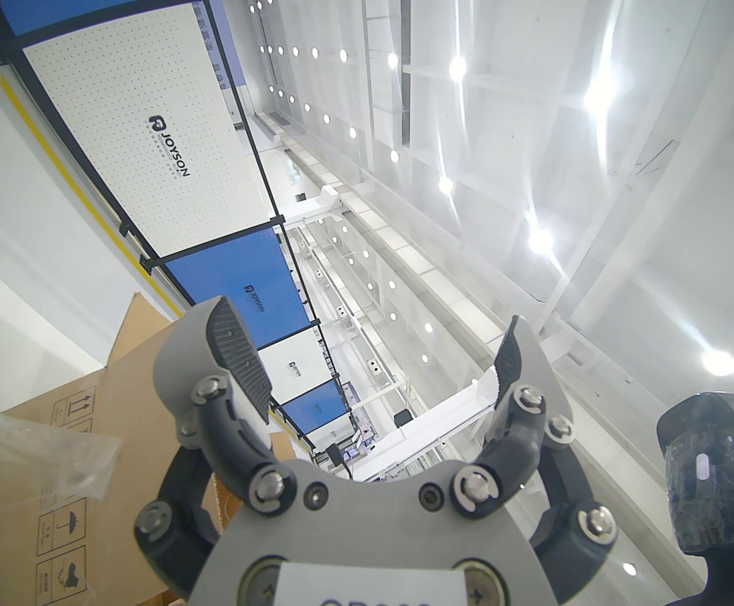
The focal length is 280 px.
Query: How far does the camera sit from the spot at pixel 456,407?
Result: 715.9 cm.
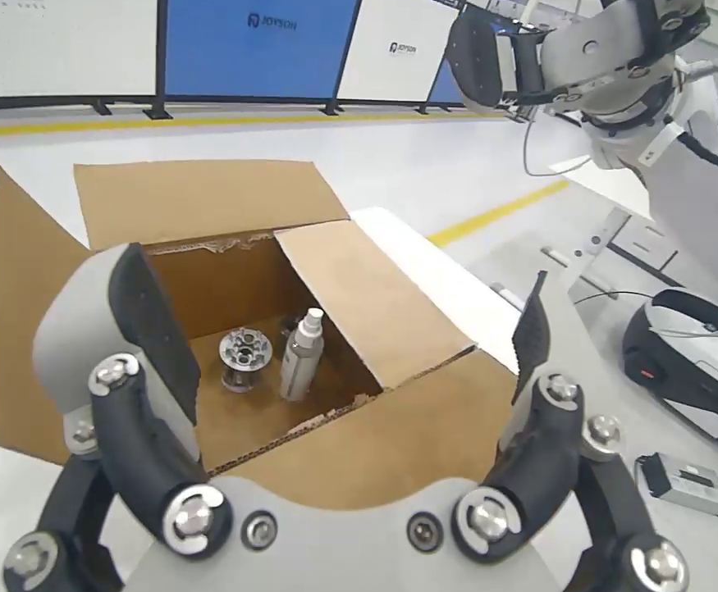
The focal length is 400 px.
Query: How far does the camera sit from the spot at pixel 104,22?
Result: 176.6 cm.
